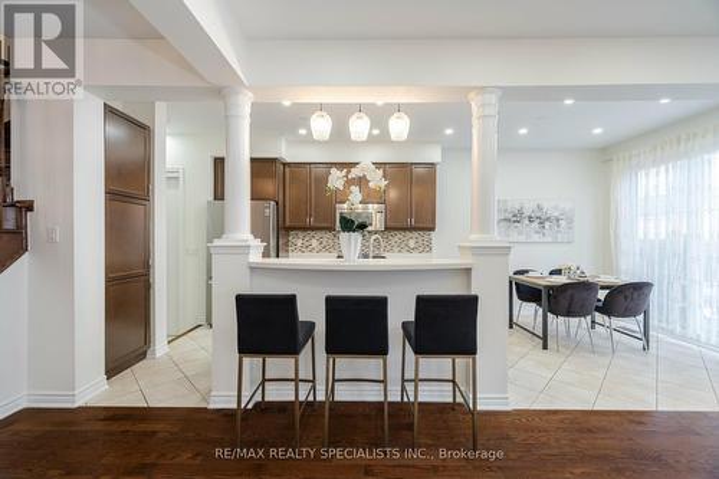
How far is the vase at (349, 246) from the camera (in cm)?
285.5
